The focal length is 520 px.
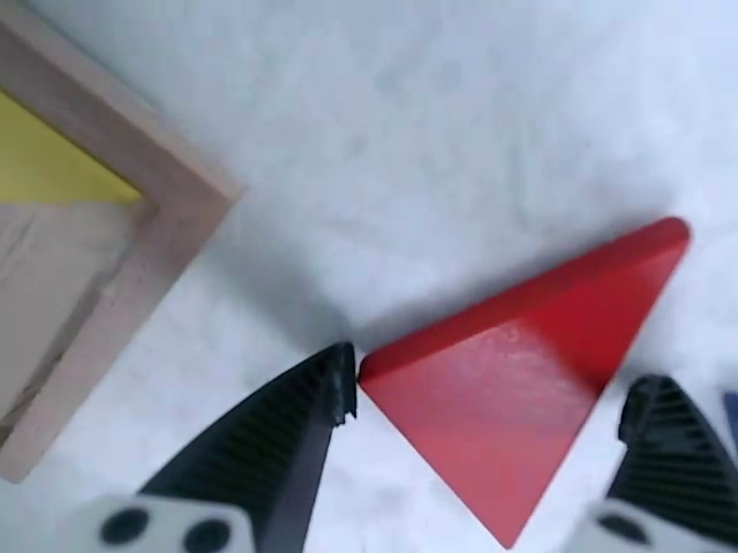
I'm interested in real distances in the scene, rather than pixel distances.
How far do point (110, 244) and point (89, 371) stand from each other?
0.141ft

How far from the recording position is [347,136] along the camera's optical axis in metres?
0.107

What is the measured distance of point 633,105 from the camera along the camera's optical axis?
0.100m

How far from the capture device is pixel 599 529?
2.79 inches

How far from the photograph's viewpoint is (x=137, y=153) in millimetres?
107

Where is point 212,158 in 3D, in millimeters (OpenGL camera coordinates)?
(-32, 23, -111)

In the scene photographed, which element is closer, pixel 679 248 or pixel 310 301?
pixel 679 248

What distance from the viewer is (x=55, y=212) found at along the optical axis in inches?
4.52

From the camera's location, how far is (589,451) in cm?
14.0

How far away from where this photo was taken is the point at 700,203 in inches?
4.25

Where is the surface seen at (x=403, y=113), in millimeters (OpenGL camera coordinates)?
(8, 31, -104)

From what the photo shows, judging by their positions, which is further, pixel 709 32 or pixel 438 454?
pixel 438 454

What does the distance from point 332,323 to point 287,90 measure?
0.188 ft

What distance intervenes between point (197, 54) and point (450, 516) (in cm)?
14.7

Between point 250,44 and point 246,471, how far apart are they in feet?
0.253

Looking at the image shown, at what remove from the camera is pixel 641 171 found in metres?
0.106

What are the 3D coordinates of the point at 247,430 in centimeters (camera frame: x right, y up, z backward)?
(-2.1, -3.0, -9.6)

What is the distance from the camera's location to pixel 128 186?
0.359 ft

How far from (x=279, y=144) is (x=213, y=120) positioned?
0.014 m

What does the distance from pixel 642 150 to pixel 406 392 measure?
0.231 feet

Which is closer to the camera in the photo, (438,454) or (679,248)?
(679,248)
